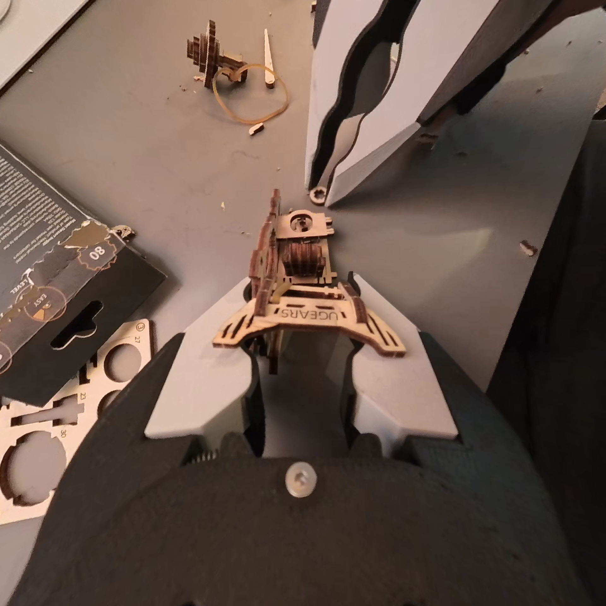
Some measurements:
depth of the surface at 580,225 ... 0.160 meters.
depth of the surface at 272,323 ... 0.081 meters.
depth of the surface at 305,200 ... 0.166 meters.
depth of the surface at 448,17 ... 0.092 meters.
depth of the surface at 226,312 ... 0.102 meters.
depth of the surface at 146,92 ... 0.189 meters.
